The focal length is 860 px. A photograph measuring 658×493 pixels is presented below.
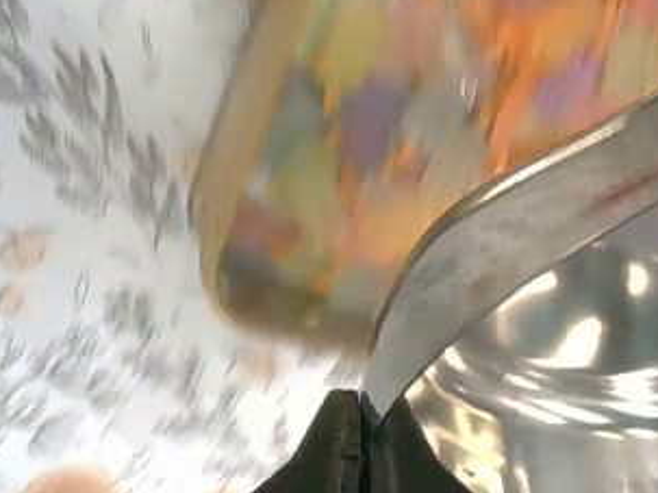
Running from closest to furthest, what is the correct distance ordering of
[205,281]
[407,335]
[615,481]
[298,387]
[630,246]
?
[407,335], [630,246], [615,481], [205,281], [298,387]

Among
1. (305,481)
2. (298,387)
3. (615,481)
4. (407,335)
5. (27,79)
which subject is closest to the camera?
(305,481)

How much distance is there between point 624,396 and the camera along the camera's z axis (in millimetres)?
170

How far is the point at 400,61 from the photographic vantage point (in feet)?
0.883

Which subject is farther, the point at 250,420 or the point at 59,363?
the point at 250,420

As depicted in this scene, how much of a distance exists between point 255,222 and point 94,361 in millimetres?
78

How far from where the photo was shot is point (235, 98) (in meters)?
0.268

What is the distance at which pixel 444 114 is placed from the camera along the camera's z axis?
0.908ft

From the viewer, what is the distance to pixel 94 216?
279 mm

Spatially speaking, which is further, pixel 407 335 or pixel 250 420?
pixel 250 420

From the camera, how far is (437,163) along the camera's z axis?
282 mm

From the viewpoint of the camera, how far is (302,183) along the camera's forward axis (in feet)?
0.902

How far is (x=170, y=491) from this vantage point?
325mm

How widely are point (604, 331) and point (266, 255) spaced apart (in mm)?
141

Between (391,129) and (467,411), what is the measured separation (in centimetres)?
13.4

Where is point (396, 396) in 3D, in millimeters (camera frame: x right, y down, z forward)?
(10, 22, 125)

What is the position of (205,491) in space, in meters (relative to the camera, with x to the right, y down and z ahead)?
(-0.048, 0.095, 0.329)

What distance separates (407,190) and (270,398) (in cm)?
9.7

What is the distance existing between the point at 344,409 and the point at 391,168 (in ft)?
0.529

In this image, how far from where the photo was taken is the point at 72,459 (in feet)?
1.019

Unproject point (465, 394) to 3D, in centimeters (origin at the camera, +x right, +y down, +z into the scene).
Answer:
(2.6, 2.8, 16.0)

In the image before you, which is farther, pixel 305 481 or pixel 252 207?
pixel 252 207

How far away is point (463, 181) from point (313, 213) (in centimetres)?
5.2
